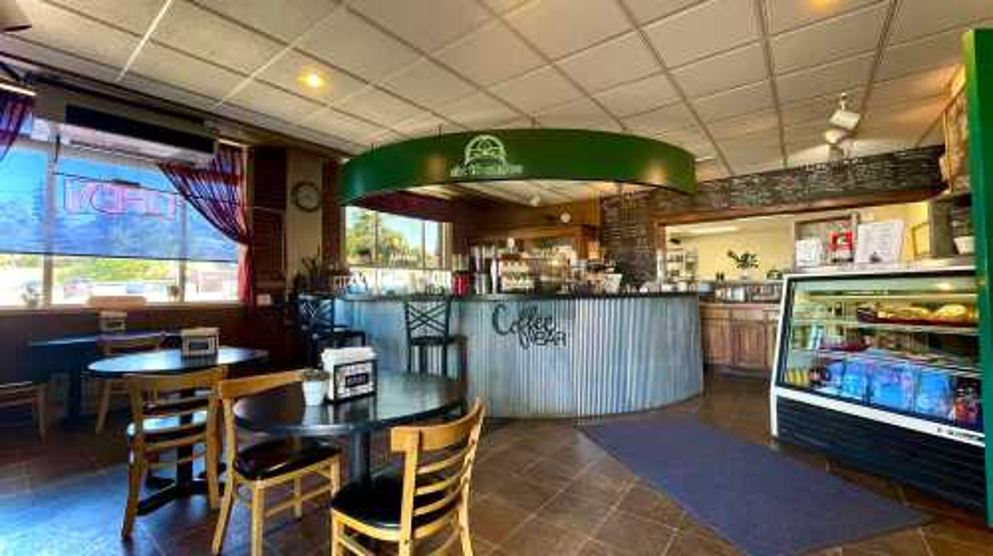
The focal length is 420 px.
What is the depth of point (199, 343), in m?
3.227
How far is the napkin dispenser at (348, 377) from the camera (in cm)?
199.6
